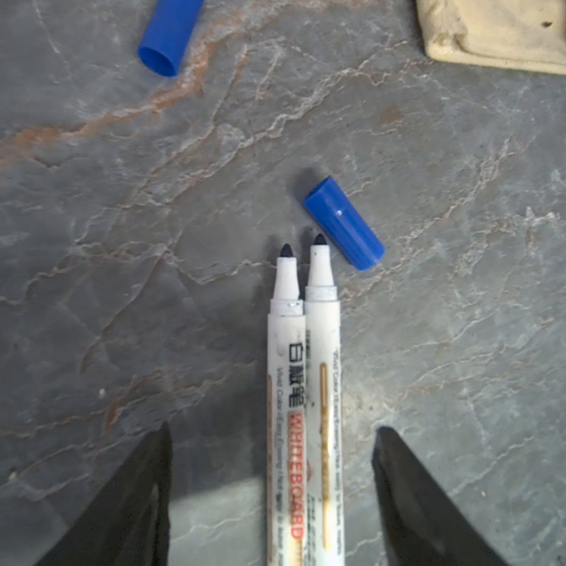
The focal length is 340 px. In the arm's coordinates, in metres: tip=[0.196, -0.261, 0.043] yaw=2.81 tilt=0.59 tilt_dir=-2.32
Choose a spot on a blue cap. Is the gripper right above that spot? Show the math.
Blue cap: at (344, 223)
Spot straight below the gripper: (237, 412)
Gap right in the image ≈ 0.036 m
Gap up in the image ≈ 0.063 m
Image right, in the arm's axes = (cos(yaw), sin(yaw)) = (cos(2.81), sin(2.81)) = (-0.946, 0.326)
Image up, in the arm's axes = (-sin(yaw), cos(yaw)) = (-0.326, -0.946)
Move = gap right × image right + gap up × image up = 0.036 × (-0.946, 0.326) + 0.063 × (-0.326, -0.946) = (-0.055, -0.048) m
Target = tip + move = (0.196, -0.261) + (-0.055, -0.048) = (0.141, -0.309) m
Distance to move = √((-0.055)² + (-0.048)²) = 0.073 m
Lined up (within 0.02 m)? 0.073 ≥ 0.02, so no
